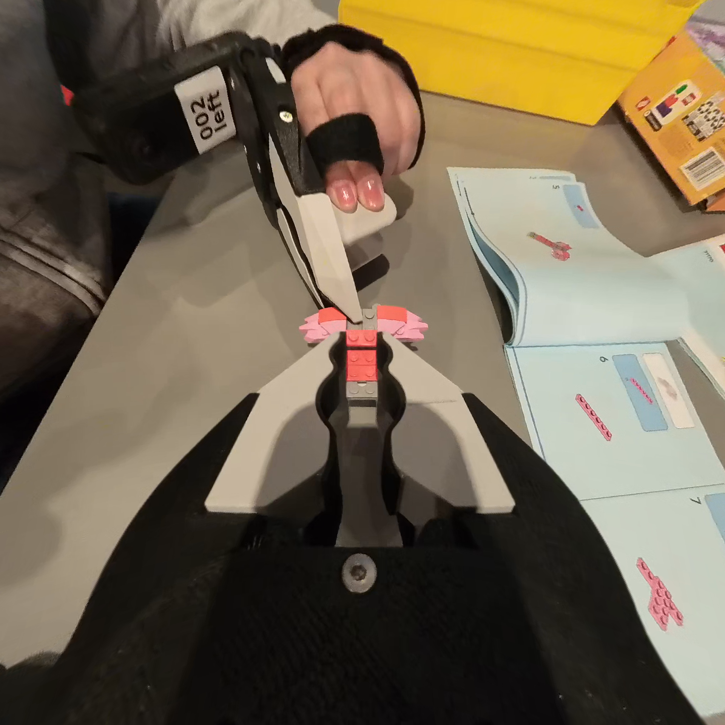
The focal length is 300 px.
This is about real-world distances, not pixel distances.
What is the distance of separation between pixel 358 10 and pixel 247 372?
34.3cm

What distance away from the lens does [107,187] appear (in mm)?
290

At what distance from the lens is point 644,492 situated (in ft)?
0.604

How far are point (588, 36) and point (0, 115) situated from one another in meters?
0.435

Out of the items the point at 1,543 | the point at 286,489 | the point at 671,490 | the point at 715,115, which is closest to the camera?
the point at 286,489

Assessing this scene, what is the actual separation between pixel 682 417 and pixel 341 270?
247mm

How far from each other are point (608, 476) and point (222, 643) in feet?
0.734

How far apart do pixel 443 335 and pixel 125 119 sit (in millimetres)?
215

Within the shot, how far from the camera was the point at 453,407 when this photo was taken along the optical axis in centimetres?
9.0

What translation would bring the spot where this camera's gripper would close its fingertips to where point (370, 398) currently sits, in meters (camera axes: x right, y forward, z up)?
(0.004, 0.000, -0.032)

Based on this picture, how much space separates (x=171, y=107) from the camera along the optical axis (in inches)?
6.59

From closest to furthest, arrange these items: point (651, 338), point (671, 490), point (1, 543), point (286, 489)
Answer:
point (286, 489), point (1, 543), point (671, 490), point (651, 338)

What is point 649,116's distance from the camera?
0.313 m

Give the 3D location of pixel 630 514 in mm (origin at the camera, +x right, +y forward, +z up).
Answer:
(157, 178, -89)

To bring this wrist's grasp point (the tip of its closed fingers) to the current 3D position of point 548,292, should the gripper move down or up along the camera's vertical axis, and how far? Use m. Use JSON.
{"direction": "up", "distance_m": 0.032}

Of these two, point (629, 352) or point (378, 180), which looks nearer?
point (378, 180)

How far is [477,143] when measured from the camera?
0.987 feet

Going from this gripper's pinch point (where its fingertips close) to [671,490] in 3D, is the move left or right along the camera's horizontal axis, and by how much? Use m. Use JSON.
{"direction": "right", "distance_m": 0.189}

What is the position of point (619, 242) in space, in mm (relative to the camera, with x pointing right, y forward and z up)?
(215, 255, 101)

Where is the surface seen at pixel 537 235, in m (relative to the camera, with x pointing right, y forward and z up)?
(0.145, 0.251, 0.105)

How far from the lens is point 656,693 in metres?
0.041

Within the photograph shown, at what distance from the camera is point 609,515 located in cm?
17.7

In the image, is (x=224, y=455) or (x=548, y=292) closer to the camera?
(x=224, y=455)

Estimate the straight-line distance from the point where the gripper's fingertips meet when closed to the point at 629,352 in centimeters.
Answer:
20.6

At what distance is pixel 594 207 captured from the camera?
0.926 feet

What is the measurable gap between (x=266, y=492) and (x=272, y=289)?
0.171m

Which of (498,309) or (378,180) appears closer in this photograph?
(378,180)
